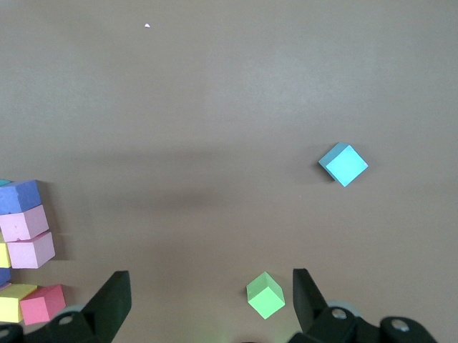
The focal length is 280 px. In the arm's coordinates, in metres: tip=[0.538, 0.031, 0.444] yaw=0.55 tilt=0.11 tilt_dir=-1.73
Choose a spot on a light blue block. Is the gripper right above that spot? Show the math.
Light blue block: at (342, 162)
Spot straight below the gripper: (237, 159)
Gap right in the image ≈ 0.204 m
Gap up in the image ≈ 0.002 m
Image right, in the arm's axes = (cos(yaw), sin(yaw)) = (cos(0.55), sin(0.55)) = (0.853, 0.523)
Image up, in the arm's axes = (-sin(yaw), cos(yaw)) = (-0.523, 0.853)
Move = gap right * image right + gap up * image up = 0.204 * (0.853, 0.523) + 0.002 * (-0.523, 0.853) = (0.173, 0.108) m
New position = tip + move = (0.538, 0.031) + (0.173, 0.108) = (0.711, 0.139) m
Length of the move = sqrt(0.173^2 + 0.108^2) = 0.204 m
Lined up (within 0.02 m)? 0.204 >= 0.02, so no
